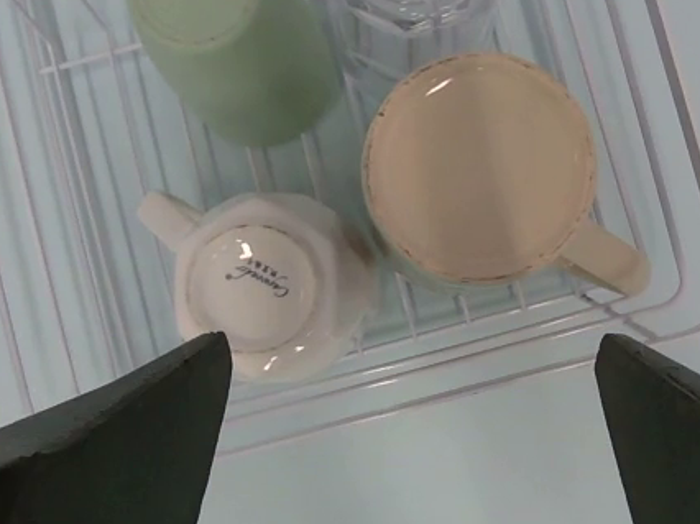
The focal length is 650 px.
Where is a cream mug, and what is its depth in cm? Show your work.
Location: (480, 170)
Edges: (362, 164), (596, 174)
Span in the image = sqrt((596 - 362)^2 + (174 - 164)^2) = 234 px
Real span ≈ 7.6 cm
Distance from the camera = focal length * real span / span in the image = 650 * 7.6 / 234 = 21.1 cm
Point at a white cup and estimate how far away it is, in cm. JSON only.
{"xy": [267, 284], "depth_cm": 22.5}
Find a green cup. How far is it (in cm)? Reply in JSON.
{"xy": [232, 28], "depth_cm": 23.1}
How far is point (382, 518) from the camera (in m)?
0.35
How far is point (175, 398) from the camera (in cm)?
11.7
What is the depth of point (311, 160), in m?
0.35
